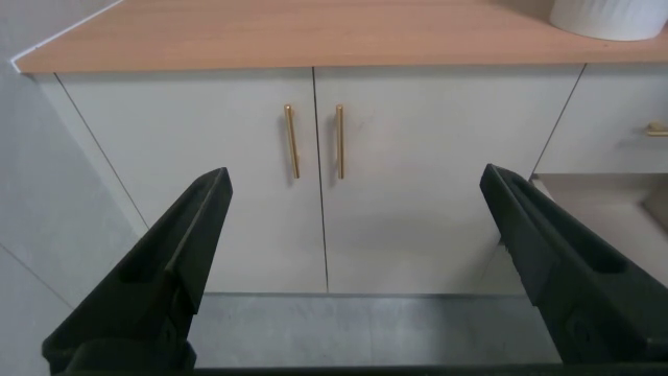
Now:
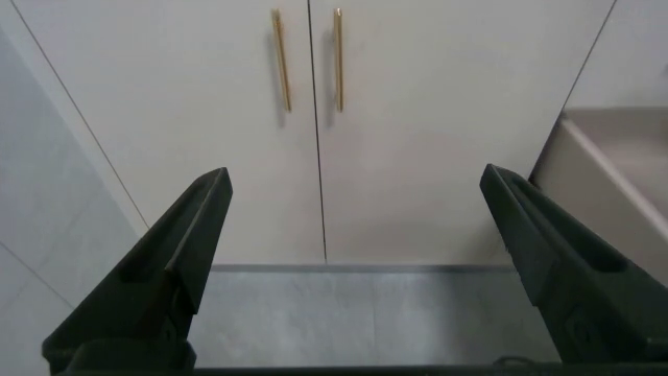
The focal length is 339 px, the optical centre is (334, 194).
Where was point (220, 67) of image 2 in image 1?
[238, 142]
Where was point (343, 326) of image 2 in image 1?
[343, 347]
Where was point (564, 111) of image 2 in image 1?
[535, 174]
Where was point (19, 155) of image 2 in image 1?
[67, 216]
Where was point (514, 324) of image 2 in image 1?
[497, 346]
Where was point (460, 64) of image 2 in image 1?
[444, 140]
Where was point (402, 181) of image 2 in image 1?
[395, 227]
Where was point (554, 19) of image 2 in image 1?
[523, 108]
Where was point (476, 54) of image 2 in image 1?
[458, 134]
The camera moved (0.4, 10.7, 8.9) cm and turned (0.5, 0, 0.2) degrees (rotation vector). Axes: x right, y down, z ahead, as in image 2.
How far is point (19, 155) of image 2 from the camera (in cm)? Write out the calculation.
Same point in image 1: (67, 216)
Lens distortion: too large to triangulate
Estimated depth ≈ 50.6 cm
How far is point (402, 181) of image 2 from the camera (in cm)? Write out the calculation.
Same point in image 1: (395, 227)
Lens distortion: small
Without the rotation = (395, 227) rotated by (-0.5, 0, -0.2) degrees = (395, 230)
Parallax in y = 230 - 181 = 49 px
Pixels from centre = 230 - 194 = 36 px
Depth = (focal length × move down - pixels from centre × move ahead) / parallax = (339 × 10.7 - 36 × 8.9) / 49 = (3627.3 - 320.4) / 49 = 3306.9 / 49 = 67.5 cm
